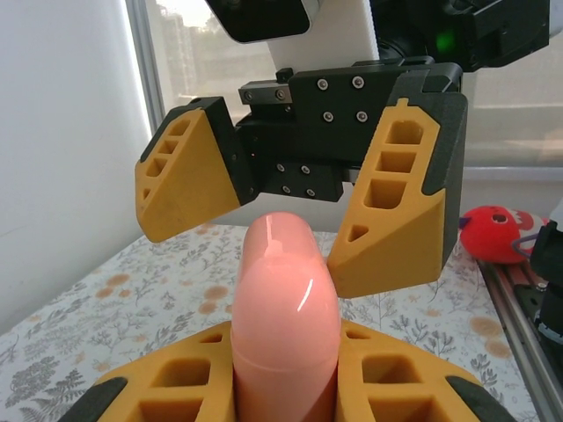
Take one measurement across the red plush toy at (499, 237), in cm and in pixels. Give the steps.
Physical size: about 9.4 cm
Edges: (494, 262), (507, 208)
Size in the image = sqrt((507 - 494)^2 + (262 - 208)^2) = 56 px
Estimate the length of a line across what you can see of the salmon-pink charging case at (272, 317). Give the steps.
Physical size: about 2.0 cm
Edges: (232, 317), (339, 317)
Size in the image = 339 - 232 = 107 px
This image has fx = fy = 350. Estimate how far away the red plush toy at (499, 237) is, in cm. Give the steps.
Distance = focal length * physical size / size in the image = 350 * 9.4 / 56 = 58.8 cm
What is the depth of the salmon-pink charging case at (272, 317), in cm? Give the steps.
Distance = focal length * physical size / size in the image = 350 * 2.0 / 107 = 6.5 cm
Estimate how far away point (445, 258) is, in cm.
11.2
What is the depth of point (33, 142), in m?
0.59
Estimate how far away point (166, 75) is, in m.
0.83
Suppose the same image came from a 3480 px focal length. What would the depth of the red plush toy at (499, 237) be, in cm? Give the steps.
Distance = focal length * physical size / size in the image = 3480 * 9.4 / 56 = 584.1 cm
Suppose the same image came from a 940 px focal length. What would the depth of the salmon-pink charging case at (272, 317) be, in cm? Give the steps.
Distance = focal length * physical size / size in the image = 940 * 2.0 / 107 = 17.6 cm
